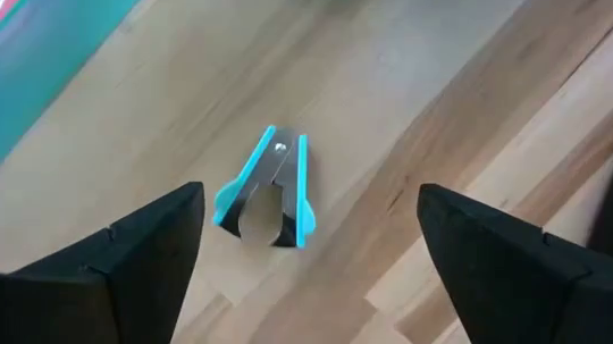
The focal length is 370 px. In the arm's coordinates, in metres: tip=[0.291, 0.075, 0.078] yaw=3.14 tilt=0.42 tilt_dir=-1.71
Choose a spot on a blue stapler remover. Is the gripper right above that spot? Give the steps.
Blue stapler remover: pixel (280, 158)
Going straight down, the gripper lands at: (294, 193)
Gap right in the image: about -0.006 m
Gap up in the image: about 0.016 m
Image right, in the arm's axes = (cos(yaw), sin(yaw)) = (cos(3.14), sin(3.14)) = (-1.000, 0.002)
Image up, in the arm's axes = (-sin(yaw), cos(yaw)) = (-0.002, -1.000)
Move = gap right * image right + gap up * image up = -0.006 * (-1.000, 0.002) + 0.016 * (-0.002, -1.000) = (0.006, -0.016) m
Target = tip + move = (0.291, 0.075) + (0.006, -0.016) = (0.297, 0.059) m
Distance to move = sqrt(0.006^2 + (-0.016)^2) = 0.017 m
Lined up (within 0.02 m)? 0.017 < 0.02, so yes
